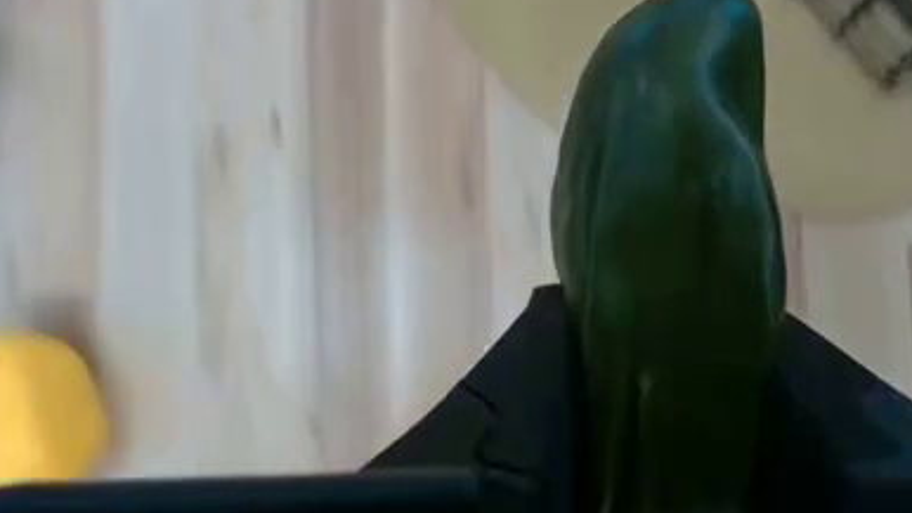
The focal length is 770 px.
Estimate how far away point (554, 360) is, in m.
0.082
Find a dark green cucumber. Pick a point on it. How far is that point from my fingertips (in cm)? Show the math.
Where the fingertips would meet: pixel (638, 326), depth ≈ 11.0 cm
Dark green cucumber: pixel (672, 242), depth ≈ 7.9 cm
Forward = object depth - fingertip depth = 7.9 - 11.0 = -3.1 cm
Right of the fingertips ≈ 0.1 cm
Down from the fingertips ≈ -1.4 cm
Total distance = √(forward² + right² + down²) = √((-3.1)² + 0.1² + (-1.4)²) = 3.4 cm
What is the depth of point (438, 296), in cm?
33.2
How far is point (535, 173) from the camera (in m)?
0.336
